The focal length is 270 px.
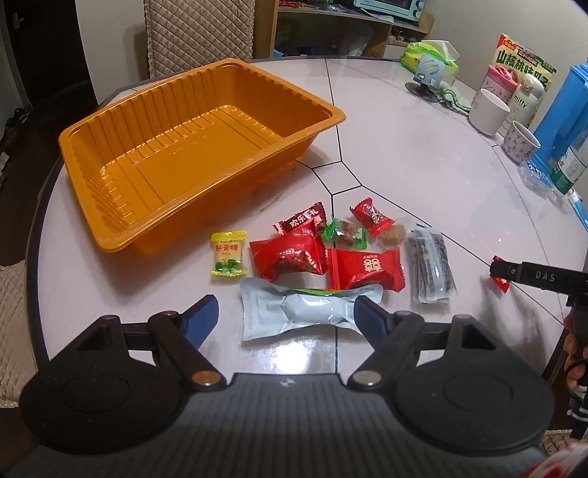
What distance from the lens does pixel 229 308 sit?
21.9cm

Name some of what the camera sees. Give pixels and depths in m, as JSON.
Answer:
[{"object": "pale grey packet", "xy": [309, 313], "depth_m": 0.198}, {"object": "tabletop", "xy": [405, 165], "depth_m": 0.354}, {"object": "empty orange tray", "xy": [205, 154], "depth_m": 0.314}]

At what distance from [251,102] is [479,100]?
0.491 meters

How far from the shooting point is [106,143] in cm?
27.7

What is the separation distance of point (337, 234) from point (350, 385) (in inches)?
7.91

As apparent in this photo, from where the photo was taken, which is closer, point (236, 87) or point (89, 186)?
point (89, 186)

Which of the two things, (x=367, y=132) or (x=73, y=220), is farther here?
(x=367, y=132)

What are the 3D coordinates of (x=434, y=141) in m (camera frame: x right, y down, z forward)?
(0.255, -0.158, 0.407)

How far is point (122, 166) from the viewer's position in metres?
0.291

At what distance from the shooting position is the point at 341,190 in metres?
0.309

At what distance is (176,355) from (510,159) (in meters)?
0.679

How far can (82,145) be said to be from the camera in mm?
250

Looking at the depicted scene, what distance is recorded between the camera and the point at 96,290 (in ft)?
0.682

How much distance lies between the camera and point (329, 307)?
0.655ft

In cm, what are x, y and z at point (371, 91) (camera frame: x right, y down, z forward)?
(17.0, -28.6, 48.2)

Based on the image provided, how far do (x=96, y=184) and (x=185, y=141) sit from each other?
13.5 cm

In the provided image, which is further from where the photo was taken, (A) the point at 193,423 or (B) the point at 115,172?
(B) the point at 115,172

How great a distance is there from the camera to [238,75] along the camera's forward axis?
34.7 centimetres
